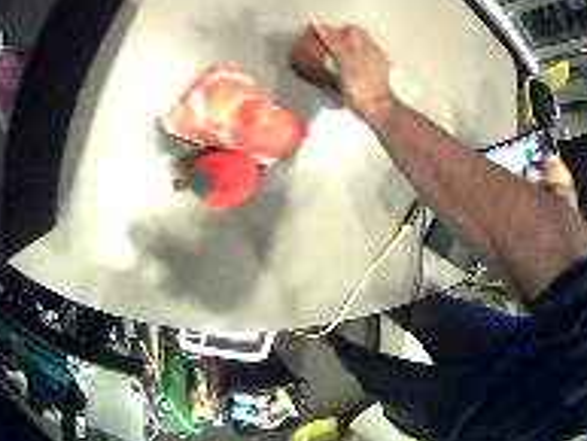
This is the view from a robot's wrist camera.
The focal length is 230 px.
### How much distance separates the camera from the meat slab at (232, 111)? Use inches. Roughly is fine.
9 in, roughly.

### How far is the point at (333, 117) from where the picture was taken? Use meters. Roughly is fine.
Roughly 0.35 m.

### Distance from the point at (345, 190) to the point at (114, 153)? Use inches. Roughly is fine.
It's about 14 in.

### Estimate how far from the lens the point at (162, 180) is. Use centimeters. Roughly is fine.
Depth: 29 cm.

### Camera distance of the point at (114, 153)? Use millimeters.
Around 258 mm.

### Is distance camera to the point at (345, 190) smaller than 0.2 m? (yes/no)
no

